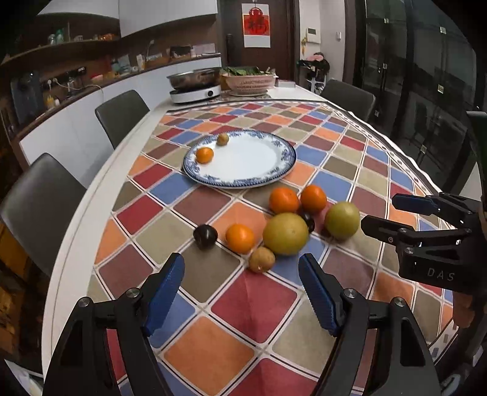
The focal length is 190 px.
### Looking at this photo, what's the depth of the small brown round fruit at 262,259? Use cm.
18.6

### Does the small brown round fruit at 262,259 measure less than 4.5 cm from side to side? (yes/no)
yes

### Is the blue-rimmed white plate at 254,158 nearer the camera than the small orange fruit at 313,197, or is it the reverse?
small orange fruit

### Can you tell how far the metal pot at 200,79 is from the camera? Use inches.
25.4

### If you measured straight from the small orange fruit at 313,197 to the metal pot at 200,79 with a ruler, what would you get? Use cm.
72.3

